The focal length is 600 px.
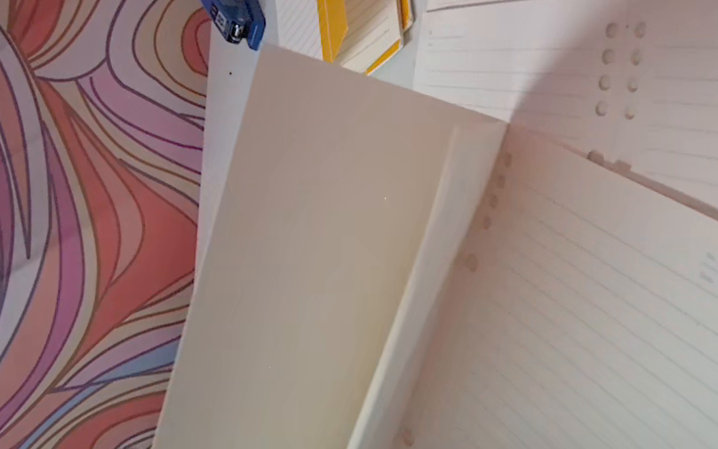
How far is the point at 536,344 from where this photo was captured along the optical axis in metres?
0.266

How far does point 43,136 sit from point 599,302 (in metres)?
0.710

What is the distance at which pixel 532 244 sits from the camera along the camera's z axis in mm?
266

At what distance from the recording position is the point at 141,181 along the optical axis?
806 mm

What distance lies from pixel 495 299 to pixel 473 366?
0.037m

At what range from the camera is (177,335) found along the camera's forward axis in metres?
0.838

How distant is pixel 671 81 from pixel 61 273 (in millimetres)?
743

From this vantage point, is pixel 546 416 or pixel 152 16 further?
pixel 152 16

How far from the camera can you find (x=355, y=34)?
39.6 centimetres

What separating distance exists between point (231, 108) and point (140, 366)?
1.120 feet

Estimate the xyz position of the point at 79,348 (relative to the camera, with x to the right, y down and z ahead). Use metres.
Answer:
(-0.325, 0.130, 0.793)

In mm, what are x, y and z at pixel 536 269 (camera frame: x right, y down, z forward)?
(81, 18, 265)

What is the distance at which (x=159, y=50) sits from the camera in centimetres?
80.3

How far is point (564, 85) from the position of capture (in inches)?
9.78

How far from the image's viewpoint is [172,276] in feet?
2.722

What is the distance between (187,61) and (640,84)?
70.7cm

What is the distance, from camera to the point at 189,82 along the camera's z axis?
2.693 ft

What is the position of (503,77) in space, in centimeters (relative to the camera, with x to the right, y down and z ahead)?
(7.2, -6.8, 28.3)

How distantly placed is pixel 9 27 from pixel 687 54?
0.760m
